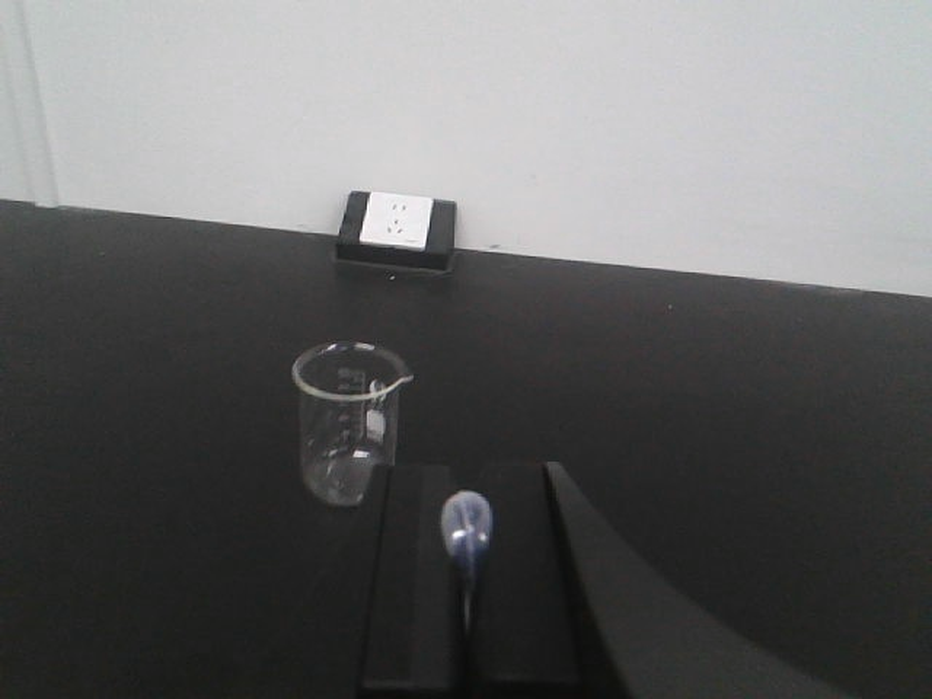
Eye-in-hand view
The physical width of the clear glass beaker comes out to 63 millimeters.
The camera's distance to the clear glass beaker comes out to 525 millimeters.
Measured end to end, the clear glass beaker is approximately 112 millimeters.
